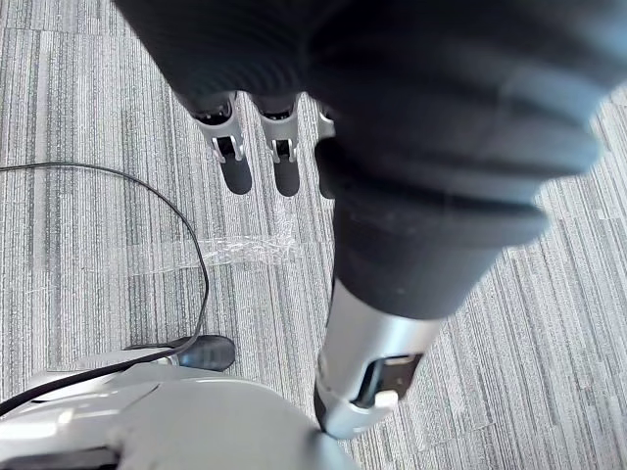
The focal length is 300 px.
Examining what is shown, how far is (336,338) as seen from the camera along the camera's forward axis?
0.233 ft

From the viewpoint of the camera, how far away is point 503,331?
0.788 metres

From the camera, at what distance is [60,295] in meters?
0.487

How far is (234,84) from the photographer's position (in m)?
0.073

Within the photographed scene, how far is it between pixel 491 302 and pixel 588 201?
24.54 inches

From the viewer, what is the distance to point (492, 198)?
47mm

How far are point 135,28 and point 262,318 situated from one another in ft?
1.835

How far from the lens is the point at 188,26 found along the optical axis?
0.185ft

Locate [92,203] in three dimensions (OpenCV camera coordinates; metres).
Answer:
(-0.405, -0.071, 0.527)

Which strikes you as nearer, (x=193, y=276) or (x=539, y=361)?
(x=193, y=276)

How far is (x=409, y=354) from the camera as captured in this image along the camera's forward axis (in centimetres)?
6.7

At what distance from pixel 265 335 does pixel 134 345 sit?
0.219 m

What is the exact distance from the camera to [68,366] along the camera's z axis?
47.3 cm

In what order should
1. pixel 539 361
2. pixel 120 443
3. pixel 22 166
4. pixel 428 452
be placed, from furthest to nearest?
pixel 539 361 > pixel 428 452 > pixel 22 166 > pixel 120 443

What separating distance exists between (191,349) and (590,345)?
1.106m

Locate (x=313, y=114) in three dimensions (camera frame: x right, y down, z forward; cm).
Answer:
(-2.2, -30.8, 71.0)

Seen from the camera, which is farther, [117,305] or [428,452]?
[428,452]

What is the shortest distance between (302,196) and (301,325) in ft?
0.908

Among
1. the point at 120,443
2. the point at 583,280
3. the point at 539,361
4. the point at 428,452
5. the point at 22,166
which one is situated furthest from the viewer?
the point at 583,280

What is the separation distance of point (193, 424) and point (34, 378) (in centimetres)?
53.1

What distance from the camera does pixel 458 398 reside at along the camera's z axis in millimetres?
701

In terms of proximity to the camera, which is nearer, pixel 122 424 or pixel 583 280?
pixel 122 424

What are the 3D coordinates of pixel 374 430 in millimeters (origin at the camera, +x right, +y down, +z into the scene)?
(109, 386, 617)
